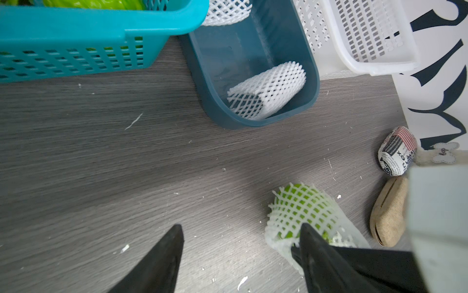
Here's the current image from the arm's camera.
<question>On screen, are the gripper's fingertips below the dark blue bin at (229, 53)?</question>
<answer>Yep.</answer>
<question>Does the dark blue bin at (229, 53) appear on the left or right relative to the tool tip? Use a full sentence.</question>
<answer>Relative to the end effector, the dark blue bin at (229, 53) falls on the left.</answer>
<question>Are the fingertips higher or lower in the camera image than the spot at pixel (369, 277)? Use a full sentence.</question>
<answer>The fingertips are higher in the camera image.</answer>
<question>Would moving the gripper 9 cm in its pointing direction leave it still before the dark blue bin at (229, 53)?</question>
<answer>Yep.</answer>
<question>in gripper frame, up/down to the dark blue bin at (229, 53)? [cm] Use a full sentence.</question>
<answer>In the eye-in-hand camera, the up/down gap between the gripper's aim and the dark blue bin at (229, 53) is 8.7 cm up.</answer>
